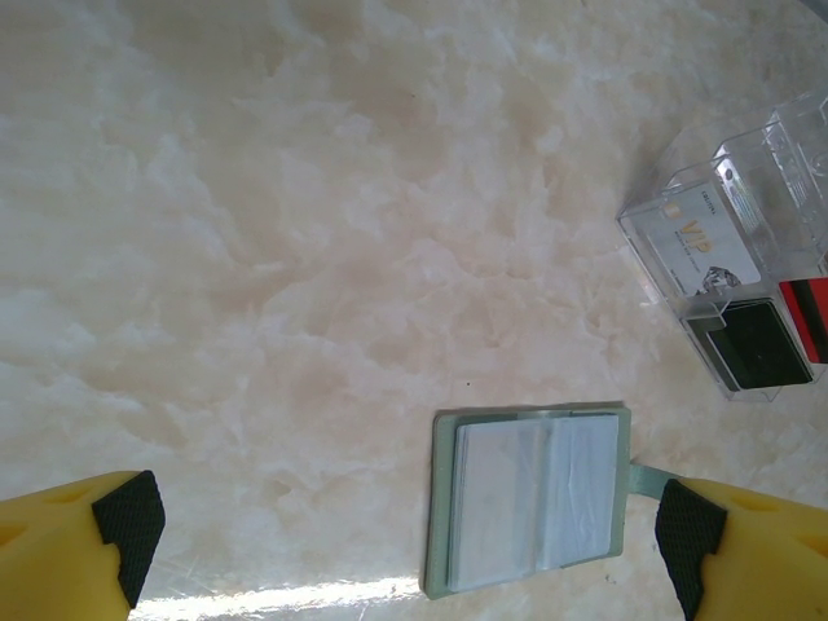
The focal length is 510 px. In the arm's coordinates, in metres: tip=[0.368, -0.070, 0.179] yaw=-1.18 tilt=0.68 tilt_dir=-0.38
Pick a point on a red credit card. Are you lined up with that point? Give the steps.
Red credit card: pixel (806, 296)
Where the gripper would land if it went straight down: (234, 391)
Offset right in the picture ≈ 0.369 m
Offset up in the picture ≈ 0.051 m
Picture right, in the arm's axes = (cos(yaw), sin(yaw)) = (cos(-1.18), sin(-1.18)) = (0.381, -0.925)
Picture up, in the arm's axes = (-sin(yaw), cos(yaw)) = (0.925, 0.381)
Move = offset right × picture right + offset up × picture up = 0.369 × (0.381, -0.925) + 0.051 × (0.925, 0.381) = (0.188, -0.322) m
Goal = tip + move = (0.368, -0.070) + (0.188, -0.322) = (0.556, -0.392) m
Length of the move = √(0.188² + (-0.322)²) = 0.373 m
Lined up (within 0.02 m)? 0.373 ≥ 0.02, so no
